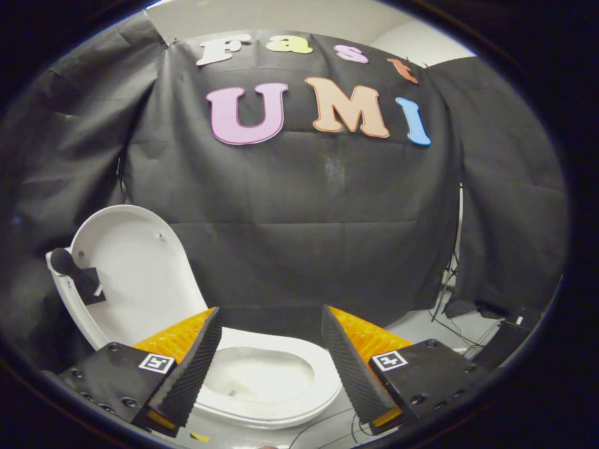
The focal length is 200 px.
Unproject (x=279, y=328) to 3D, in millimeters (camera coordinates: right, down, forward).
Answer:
(-69, 486, 727)

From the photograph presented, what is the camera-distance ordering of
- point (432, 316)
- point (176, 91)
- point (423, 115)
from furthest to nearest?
point (432, 316)
point (423, 115)
point (176, 91)

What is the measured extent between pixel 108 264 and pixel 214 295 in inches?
18.32

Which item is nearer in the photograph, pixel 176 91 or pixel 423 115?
pixel 176 91

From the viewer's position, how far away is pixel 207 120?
60.1 cm

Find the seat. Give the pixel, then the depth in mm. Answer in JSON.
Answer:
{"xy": [321, 365], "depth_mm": 315}

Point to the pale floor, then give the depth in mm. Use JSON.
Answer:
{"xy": [420, 324], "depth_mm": 863}

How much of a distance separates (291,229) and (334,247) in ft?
0.555

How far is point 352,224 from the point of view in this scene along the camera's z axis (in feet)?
2.327

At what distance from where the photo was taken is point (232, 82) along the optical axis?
0.579 m

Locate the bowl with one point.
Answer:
(261, 377)

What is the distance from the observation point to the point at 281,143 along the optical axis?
0.643m

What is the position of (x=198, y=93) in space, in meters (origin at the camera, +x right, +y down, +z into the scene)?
(-0.374, -0.611, 0.574)

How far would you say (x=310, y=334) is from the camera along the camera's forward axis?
75.1cm

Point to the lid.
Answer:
(136, 274)

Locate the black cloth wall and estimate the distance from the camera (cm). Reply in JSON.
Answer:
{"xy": [308, 206], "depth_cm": 67.9}

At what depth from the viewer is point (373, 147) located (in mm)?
691

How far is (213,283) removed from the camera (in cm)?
66.7

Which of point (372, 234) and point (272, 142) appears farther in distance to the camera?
point (372, 234)

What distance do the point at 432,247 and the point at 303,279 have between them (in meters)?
0.615

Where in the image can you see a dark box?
(508, 340)

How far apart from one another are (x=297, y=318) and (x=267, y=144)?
750mm

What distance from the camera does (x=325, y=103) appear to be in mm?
629
